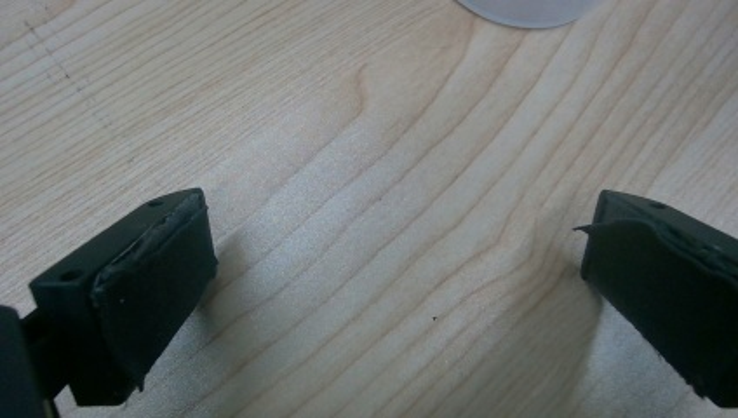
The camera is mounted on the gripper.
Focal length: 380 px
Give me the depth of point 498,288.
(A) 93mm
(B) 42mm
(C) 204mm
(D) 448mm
(A) 93mm
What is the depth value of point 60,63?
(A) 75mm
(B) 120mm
(B) 120mm
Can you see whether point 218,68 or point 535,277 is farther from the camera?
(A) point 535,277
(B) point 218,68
(B) point 218,68
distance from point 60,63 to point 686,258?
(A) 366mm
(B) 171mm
(B) 171mm
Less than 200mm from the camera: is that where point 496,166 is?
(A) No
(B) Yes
(B) Yes
